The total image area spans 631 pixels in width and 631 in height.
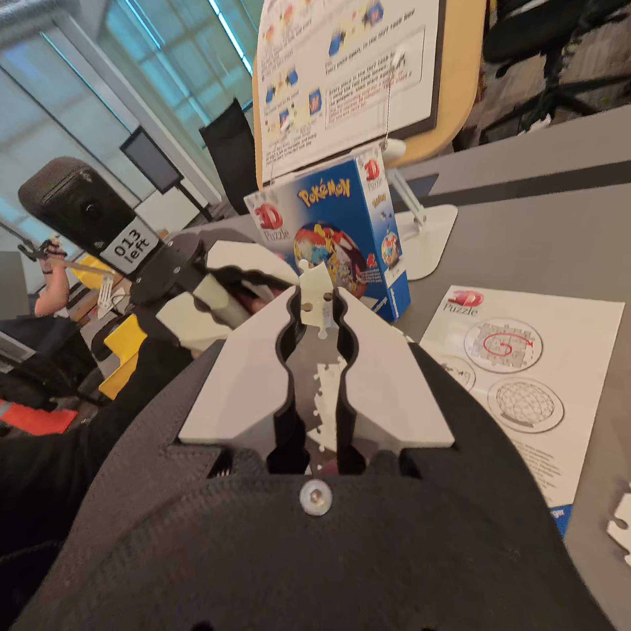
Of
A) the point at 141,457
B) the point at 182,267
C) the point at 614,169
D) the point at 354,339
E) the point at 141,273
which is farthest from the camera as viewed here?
the point at 614,169

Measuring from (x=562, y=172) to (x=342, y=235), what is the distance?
1.089 feet

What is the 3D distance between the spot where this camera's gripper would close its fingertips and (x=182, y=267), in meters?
0.116

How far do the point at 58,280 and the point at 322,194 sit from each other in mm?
1851

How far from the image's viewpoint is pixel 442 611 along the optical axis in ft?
0.124

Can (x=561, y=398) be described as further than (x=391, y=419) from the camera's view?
Yes

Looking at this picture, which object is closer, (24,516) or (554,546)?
(554,546)

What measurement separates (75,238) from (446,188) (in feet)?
1.739

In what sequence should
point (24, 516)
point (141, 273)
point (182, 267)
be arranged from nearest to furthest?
1. point (182, 267)
2. point (141, 273)
3. point (24, 516)

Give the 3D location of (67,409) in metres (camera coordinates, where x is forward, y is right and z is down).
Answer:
(2.580, -2.416, 0.921)

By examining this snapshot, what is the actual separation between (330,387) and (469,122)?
2537 mm

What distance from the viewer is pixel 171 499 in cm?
5.0

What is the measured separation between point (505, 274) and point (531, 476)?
1.063 ft

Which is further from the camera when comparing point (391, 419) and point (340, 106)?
point (340, 106)

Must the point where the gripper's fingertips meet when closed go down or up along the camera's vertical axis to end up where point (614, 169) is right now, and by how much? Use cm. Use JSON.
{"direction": "up", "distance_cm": 16.5}

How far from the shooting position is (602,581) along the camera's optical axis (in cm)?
15.7

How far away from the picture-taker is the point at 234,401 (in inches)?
2.85

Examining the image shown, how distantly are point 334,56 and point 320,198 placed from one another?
0.190m

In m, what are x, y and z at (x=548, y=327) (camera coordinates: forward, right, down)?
(0.255, 0.224, 0.012)

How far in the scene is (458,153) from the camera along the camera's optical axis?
20.89 inches

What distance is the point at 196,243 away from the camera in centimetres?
21.3

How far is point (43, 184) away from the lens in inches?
6.15

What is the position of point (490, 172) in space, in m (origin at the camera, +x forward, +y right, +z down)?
(0.445, 0.294, -0.241)

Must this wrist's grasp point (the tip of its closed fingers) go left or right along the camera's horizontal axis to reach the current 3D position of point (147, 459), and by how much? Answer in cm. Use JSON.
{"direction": "left", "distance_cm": 3.8}

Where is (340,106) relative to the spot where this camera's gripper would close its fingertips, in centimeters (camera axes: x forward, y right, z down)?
(17.4, 3.0, -24.3)

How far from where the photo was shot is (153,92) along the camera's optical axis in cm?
415.3

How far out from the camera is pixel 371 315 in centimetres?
10.8
